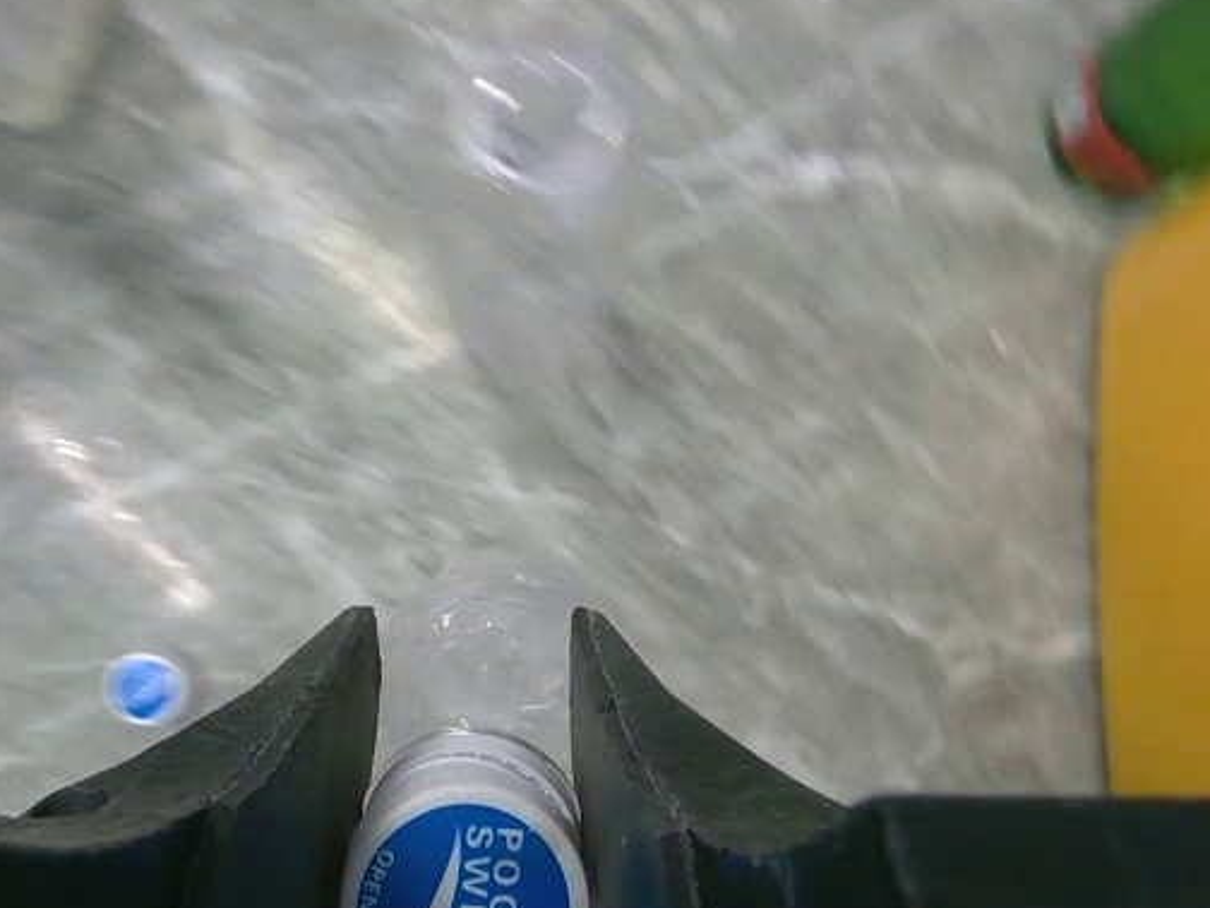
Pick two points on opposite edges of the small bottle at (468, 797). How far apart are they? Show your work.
Real size ≈ 2.5 cm
Edge pixels: (370, 797), (574, 797)
Size in the image = 574 - 370 = 204 px
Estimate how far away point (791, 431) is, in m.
0.391
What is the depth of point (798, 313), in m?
0.392
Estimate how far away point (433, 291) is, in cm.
39.2
